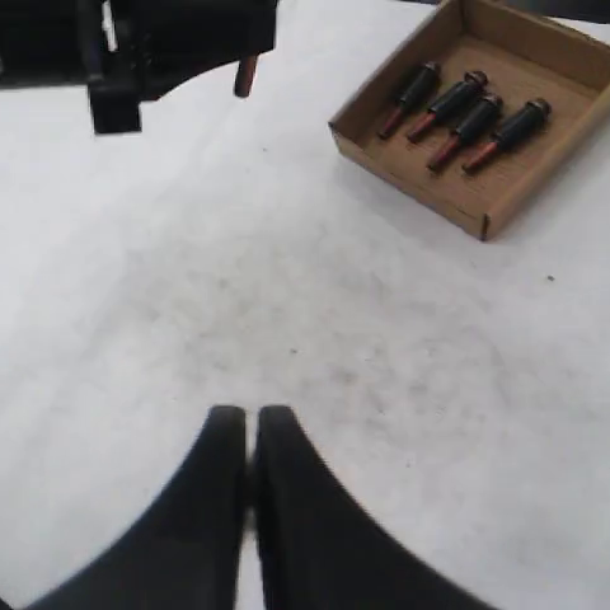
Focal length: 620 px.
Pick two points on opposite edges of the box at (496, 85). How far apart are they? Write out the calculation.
True span ~ 16.0 cm
Endpoints: (401, 190), (555, 23)
Span in the image = sqrt((555 - 401)**2 + (190 - 23)**2) = 227 px
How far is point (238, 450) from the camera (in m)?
0.099
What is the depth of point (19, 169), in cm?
64.3
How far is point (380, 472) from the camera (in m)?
0.412
